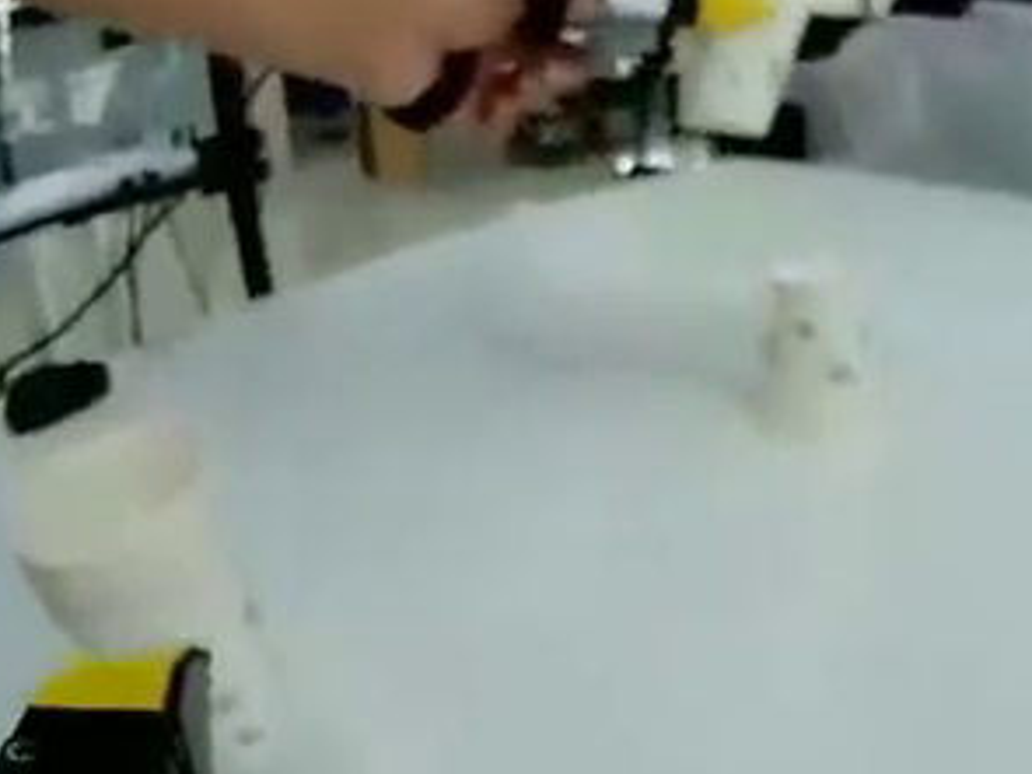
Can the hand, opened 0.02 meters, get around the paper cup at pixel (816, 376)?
no
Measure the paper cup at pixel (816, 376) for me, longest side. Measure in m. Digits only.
0.091
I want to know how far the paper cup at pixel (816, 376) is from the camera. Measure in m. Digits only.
0.371
